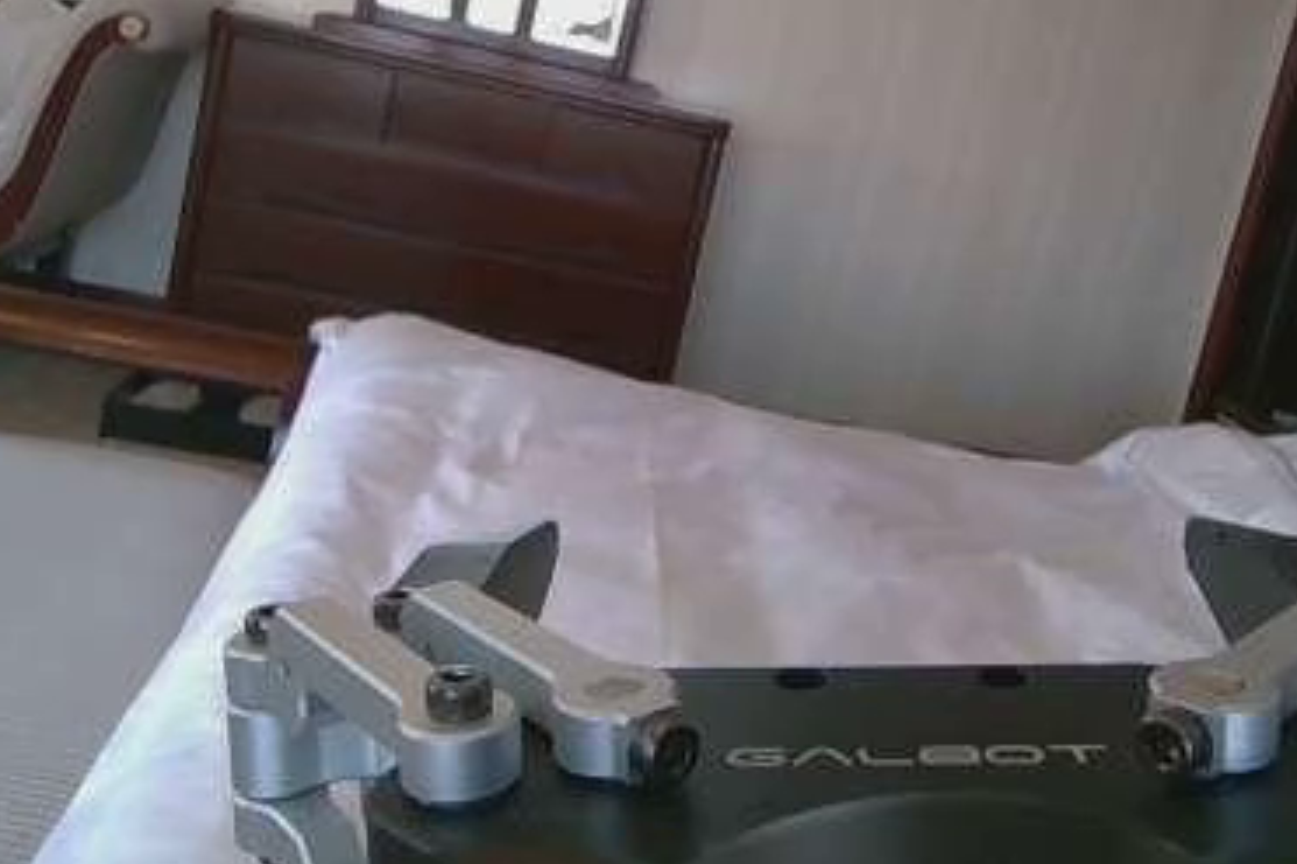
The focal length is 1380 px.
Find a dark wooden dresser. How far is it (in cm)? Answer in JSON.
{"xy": [379, 169], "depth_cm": 310.2}
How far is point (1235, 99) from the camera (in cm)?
395.7
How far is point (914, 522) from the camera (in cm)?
143.8
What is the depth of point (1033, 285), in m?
3.937
